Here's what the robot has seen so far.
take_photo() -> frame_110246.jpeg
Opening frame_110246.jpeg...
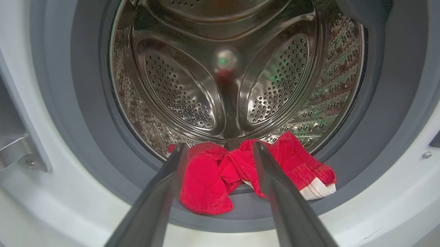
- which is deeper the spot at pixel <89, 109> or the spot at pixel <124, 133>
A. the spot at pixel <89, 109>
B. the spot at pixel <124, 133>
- B. the spot at pixel <124, 133>
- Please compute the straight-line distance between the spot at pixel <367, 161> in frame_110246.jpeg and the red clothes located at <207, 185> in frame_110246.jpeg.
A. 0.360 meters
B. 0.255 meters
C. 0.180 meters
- C. 0.180 meters
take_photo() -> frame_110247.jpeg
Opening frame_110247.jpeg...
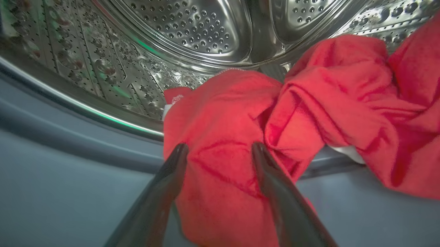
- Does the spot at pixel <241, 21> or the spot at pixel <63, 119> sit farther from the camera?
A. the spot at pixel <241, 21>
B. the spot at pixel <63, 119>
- A. the spot at pixel <241, 21>
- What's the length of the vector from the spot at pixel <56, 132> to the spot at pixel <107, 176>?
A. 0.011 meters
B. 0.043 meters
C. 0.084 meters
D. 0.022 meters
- B. 0.043 meters
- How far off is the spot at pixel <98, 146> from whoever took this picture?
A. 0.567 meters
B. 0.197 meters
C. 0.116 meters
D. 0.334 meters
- C. 0.116 meters
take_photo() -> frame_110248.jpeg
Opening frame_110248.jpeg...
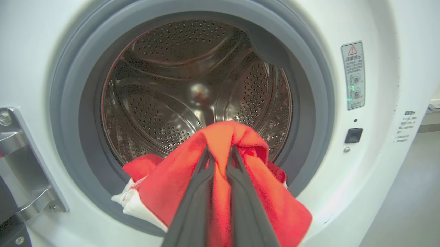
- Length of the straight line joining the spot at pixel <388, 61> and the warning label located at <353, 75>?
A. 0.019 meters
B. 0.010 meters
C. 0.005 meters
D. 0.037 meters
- D. 0.037 meters
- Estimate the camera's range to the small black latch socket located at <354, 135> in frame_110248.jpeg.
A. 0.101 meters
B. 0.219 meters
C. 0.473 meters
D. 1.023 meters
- B. 0.219 meters
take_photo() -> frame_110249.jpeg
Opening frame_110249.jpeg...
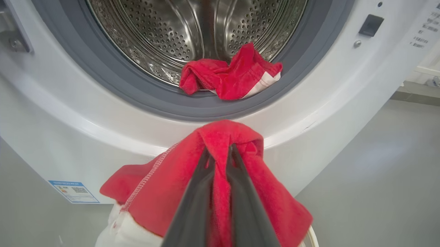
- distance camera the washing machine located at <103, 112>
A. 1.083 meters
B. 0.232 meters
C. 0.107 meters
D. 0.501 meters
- B. 0.232 meters
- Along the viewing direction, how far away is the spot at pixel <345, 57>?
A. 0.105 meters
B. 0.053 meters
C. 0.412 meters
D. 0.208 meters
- D. 0.208 meters
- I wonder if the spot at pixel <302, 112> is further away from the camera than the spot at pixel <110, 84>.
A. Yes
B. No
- A. Yes
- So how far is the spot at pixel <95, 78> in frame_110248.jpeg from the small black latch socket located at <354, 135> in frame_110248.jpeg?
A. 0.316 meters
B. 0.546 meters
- A. 0.316 meters
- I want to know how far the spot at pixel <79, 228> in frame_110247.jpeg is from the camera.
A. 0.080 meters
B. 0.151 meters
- A. 0.080 meters
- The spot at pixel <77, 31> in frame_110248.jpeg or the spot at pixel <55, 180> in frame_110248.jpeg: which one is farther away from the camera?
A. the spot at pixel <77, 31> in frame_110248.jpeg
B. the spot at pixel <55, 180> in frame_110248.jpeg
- B. the spot at pixel <55, 180> in frame_110248.jpeg
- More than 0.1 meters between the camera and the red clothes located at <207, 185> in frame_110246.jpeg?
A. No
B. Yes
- B. Yes
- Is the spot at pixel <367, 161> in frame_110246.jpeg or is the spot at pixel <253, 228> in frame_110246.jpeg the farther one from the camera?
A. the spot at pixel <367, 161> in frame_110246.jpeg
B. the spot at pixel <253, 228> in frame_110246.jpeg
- B. the spot at pixel <253, 228> in frame_110246.jpeg
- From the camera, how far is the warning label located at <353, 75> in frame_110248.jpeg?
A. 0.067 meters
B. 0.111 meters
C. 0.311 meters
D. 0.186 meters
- D. 0.186 meters
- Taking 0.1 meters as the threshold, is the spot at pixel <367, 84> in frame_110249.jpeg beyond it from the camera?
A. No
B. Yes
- B. Yes
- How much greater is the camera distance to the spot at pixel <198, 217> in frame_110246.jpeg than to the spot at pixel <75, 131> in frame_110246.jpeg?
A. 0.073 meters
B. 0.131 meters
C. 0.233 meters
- A. 0.073 meters
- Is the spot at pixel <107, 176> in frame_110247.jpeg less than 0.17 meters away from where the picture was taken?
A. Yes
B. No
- A. Yes
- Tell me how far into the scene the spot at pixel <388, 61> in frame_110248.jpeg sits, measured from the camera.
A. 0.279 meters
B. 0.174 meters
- B. 0.174 meters
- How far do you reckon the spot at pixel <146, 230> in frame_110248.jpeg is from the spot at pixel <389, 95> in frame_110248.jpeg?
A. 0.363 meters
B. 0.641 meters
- A. 0.363 meters
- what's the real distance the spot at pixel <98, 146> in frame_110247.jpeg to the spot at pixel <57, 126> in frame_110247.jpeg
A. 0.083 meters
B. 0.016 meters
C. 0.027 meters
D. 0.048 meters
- C. 0.027 meters
